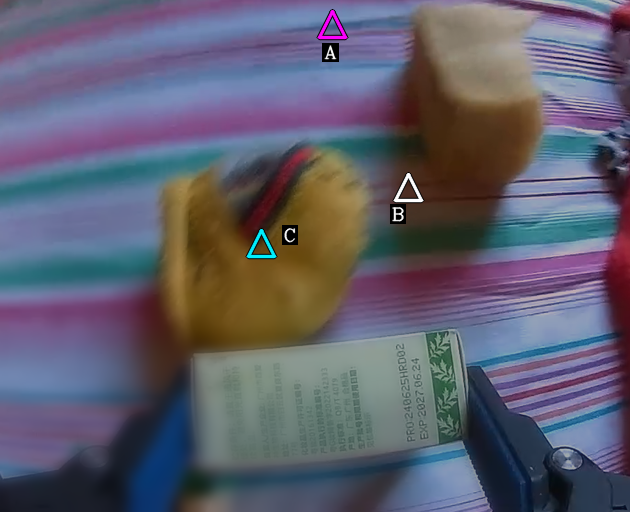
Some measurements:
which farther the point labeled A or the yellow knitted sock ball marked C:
point labeled A
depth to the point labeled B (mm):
173
